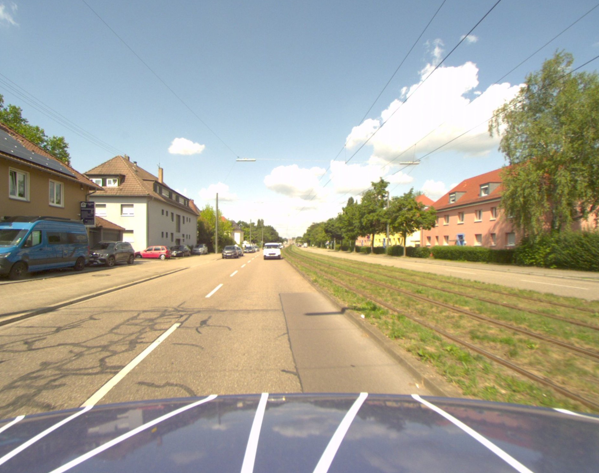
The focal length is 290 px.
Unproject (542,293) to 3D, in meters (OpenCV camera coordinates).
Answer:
(9.74, 2.38, 13.17)

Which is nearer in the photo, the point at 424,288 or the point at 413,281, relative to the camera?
the point at 424,288

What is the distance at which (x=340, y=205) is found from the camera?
51.8m

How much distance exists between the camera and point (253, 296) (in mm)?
9433

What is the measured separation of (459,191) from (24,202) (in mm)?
50043

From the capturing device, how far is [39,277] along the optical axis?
482 inches

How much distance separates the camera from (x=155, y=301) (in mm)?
8468

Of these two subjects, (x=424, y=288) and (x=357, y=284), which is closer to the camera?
(x=424, y=288)

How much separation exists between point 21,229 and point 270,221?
67.7 m

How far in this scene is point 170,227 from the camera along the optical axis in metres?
36.7

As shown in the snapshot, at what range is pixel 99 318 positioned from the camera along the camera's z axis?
21.0ft

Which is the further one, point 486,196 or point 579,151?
point 486,196

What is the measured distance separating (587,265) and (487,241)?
1491cm

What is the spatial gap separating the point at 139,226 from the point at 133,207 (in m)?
2.14

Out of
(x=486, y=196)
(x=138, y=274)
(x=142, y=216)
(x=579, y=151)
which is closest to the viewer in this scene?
(x=138, y=274)

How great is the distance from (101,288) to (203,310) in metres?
5.80

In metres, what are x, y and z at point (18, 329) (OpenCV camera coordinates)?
(-5.97, 1.97, 5.45)

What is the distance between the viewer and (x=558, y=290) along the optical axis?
1504cm

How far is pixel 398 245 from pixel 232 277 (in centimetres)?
4912

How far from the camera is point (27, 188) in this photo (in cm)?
1426

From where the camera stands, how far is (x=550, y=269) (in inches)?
918

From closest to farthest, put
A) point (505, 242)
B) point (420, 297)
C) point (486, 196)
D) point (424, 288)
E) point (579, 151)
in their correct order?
point (420, 297) < point (424, 288) < point (579, 151) < point (505, 242) < point (486, 196)

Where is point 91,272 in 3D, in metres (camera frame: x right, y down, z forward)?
(-11.72, 2.00, 15.03)
